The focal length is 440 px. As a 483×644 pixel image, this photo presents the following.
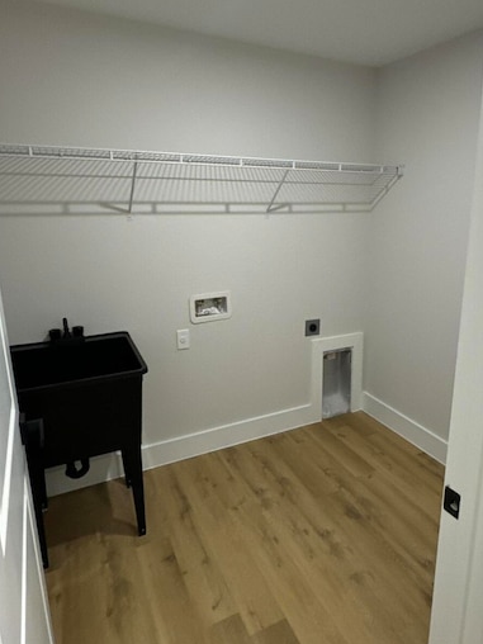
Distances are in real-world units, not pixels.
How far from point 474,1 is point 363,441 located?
7.63 ft

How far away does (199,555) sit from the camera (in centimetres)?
199

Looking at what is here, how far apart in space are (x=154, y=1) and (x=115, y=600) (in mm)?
2354

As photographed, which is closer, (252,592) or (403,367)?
(252,592)

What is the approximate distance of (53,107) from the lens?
2.04m

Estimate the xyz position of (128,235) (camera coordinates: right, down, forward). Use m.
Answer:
(-0.54, -0.44, 2.28)

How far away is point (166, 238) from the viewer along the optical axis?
235cm

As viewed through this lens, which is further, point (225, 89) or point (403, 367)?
point (403, 367)

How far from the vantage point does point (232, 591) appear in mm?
1802

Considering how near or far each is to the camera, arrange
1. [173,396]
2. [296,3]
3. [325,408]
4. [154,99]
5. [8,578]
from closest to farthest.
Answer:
[8,578]
[296,3]
[154,99]
[173,396]
[325,408]

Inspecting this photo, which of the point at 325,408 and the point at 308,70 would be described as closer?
the point at 308,70

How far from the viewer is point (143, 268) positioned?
2.34 metres

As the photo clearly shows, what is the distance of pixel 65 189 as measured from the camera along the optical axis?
2.13 metres

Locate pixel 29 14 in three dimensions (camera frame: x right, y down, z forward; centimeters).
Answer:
(-85, -127, 192)

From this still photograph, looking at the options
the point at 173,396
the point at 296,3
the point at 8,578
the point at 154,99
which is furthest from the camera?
the point at 173,396

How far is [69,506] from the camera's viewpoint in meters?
2.37

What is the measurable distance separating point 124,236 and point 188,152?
53cm

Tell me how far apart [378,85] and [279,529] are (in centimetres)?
255

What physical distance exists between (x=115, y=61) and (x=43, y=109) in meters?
0.39

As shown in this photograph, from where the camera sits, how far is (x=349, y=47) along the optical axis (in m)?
2.21

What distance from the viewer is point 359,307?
2.94 m

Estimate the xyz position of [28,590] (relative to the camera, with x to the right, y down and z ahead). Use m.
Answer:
(-0.41, 0.53, 0.97)

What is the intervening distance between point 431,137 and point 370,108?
20.7 inches
